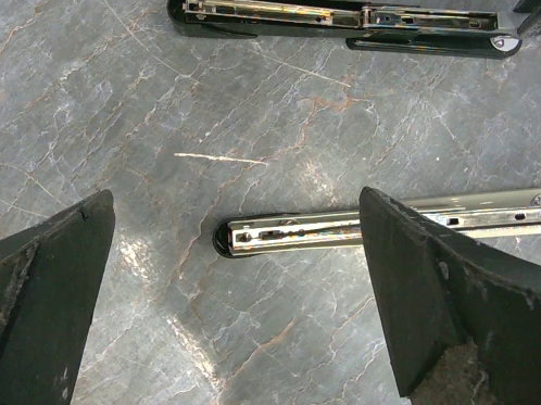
how far away is the long silver metal bar near (523, 212) from the camera in this shot 316mm
If I wanted my jaws lined up with the long silver metal bar near (523, 212), how far would I slide sideways? right 214mm
